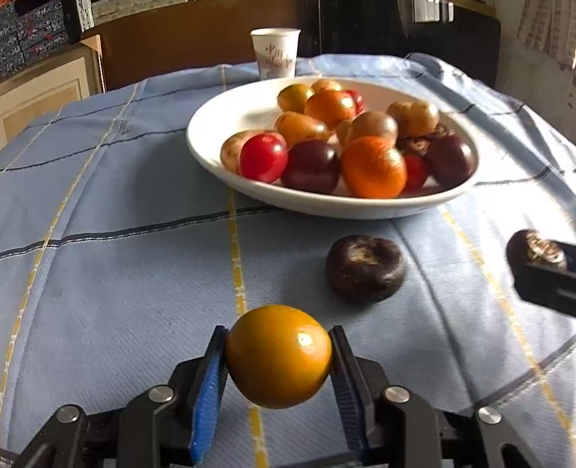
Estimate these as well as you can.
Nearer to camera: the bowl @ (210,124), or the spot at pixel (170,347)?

The spot at pixel (170,347)

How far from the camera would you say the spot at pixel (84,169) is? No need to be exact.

28 cm

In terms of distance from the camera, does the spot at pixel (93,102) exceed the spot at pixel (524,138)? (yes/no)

Yes

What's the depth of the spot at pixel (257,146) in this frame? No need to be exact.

18 cm

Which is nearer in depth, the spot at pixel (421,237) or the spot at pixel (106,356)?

The spot at pixel (106,356)

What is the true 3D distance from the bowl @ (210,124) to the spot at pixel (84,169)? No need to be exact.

14 cm

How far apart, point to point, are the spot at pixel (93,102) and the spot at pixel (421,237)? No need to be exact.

55 cm

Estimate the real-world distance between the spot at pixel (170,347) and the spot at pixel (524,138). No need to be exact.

48 cm

